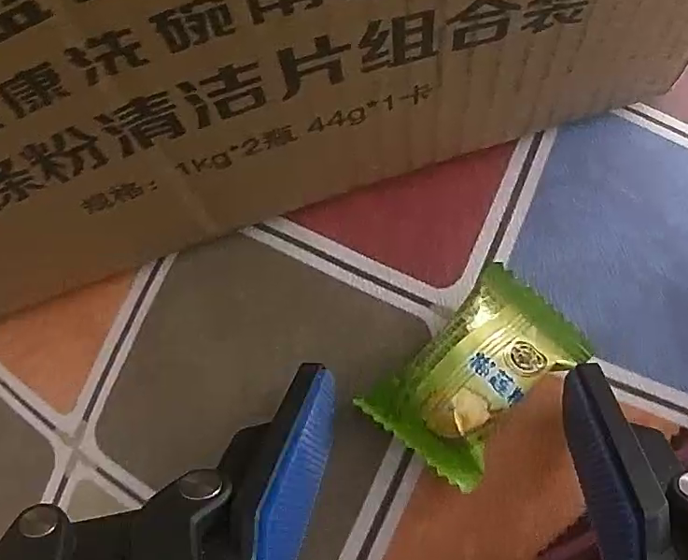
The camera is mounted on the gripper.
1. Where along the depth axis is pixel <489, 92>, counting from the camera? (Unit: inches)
roughly 4.3 in
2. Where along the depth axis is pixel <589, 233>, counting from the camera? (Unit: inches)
roughly 5.1 in
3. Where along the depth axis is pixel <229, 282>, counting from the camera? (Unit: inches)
roughly 5.4 in
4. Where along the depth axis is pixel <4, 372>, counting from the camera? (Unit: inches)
roughly 5.5 in
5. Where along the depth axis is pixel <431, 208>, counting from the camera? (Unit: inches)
roughly 5.4 in
